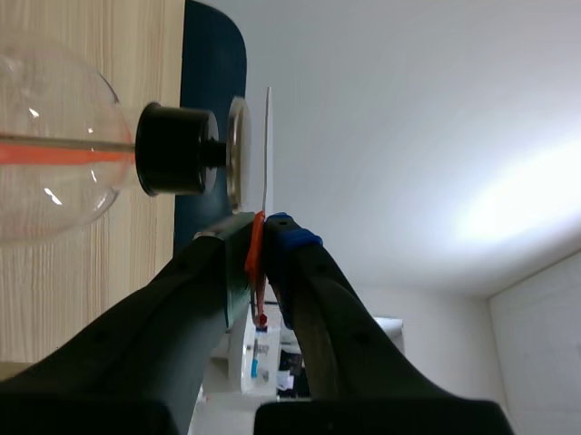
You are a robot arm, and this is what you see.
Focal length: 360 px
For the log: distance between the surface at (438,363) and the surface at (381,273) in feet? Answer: 2.4 ft
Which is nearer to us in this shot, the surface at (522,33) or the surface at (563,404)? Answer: the surface at (522,33)
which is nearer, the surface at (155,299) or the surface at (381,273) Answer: the surface at (155,299)
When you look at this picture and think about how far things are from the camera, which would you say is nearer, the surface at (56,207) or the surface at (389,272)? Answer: the surface at (56,207)
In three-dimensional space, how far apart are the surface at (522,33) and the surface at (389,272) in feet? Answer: 5.3 ft
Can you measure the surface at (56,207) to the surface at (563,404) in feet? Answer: 8.1 ft
